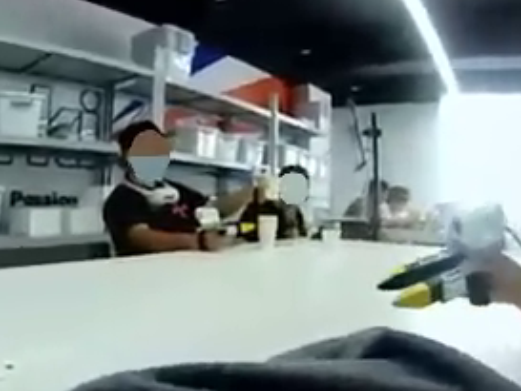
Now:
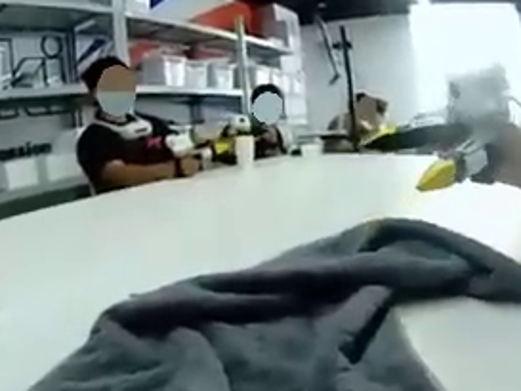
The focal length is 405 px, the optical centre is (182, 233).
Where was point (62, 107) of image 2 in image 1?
[92, 163]
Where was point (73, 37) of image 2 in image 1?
[112, 94]
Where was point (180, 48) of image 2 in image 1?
[214, 119]
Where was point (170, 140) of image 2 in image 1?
[199, 212]
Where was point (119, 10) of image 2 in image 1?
[160, 74]
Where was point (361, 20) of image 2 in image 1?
[392, 106]
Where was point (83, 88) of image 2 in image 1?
[115, 147]
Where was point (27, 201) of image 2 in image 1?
[46, 251]
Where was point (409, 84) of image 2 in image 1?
[432, 175]
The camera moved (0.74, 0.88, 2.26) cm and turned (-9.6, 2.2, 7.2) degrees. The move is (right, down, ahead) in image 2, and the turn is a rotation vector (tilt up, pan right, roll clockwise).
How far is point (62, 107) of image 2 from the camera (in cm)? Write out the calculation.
In image 1: (92, 163)
Lens distortion: too large to triangulate
Estimated depth ≈ 289.2 cm
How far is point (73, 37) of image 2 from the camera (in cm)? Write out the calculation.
In image 1: (112, 94)
Lens distortion: too large to triangulate
Estimated depth ≈ 284.4 cm
